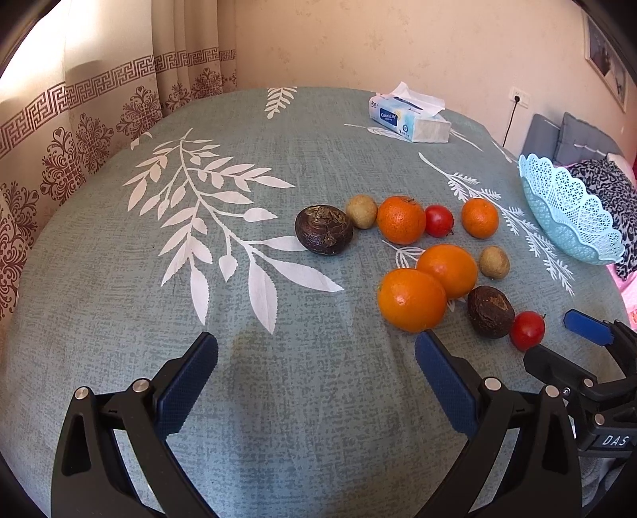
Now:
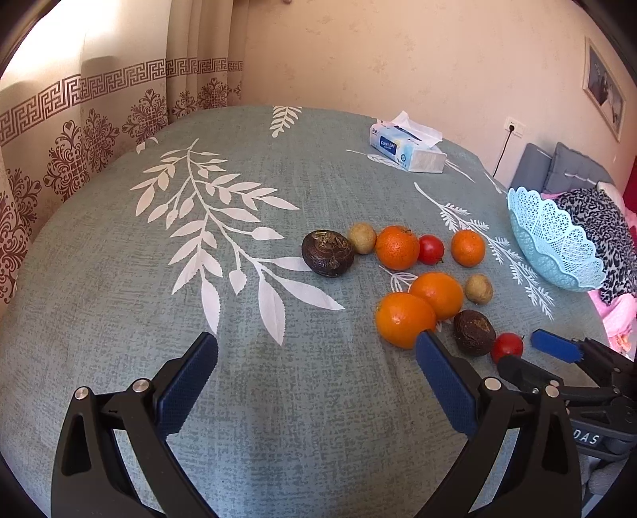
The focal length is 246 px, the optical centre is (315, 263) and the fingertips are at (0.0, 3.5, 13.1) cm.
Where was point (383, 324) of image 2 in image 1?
[386, 306]
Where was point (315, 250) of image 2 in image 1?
[308, 227]
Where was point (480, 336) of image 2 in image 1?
[497, 315]
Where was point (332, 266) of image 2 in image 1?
[328, 243]
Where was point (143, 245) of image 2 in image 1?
[135, 239]
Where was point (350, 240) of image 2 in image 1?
[348, 213]
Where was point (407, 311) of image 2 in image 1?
[413, 290]
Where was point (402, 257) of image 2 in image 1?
[406, 229]
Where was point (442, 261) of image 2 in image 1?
[452, 233]
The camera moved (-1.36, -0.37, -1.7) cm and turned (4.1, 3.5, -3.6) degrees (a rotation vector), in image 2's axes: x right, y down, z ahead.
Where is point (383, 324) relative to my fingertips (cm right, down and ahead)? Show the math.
In image 1: (386, 306)
Lens distortion: too large to triangulate
Estimated depth ≈ 14.1 cm
Right of the camera ≈ 4.1 cm
Down from the camera ≈ 3.7 cm
Offset = (right, down, depth) - fingertips = (4.1, 3.7, 14.1) - (0.0, 3.5, 13.1) = (4.1, 0.2, 1.0) cm
If I closed now, would that point be between the fingertips? maybe
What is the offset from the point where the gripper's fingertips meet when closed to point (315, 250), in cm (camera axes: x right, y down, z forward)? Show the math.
In image 1: (308, 227)
Lens distortion: small
Corrected for the turn = (308, 227) rotated by (-4.1, -3.5, 3.6) degrees = (295, 244)
Parallax in x = 295 - 315 = -20 px
Pixels from centre = 295 - 315 = -20 px
Depth = (focal length × move right - pixels from centre × move ahead) / parallax = (246 × (-1.36) - (-20) × (-1.7)) / (-20) = (-334.56 - 34) / (-20) = -368.56 / (-20) = 18.4 cm
Right of the camera = (x - centre x) × depth / focal length = (315 - 315) × 18.4 / 246 = 0.0 cm
Down from the camera = (y - centre y) × depth / focal length = (250 - 263) × 18.4 / 246 = -1.0 cm
Offset = (right, down, depth) - fingertips = (0.0, -1.0, 18.4) - (0.0, 3.5, 13.1) = (0.0, -4.5, 5.3) cm
If I closed now, would that point be between the fingertips? no
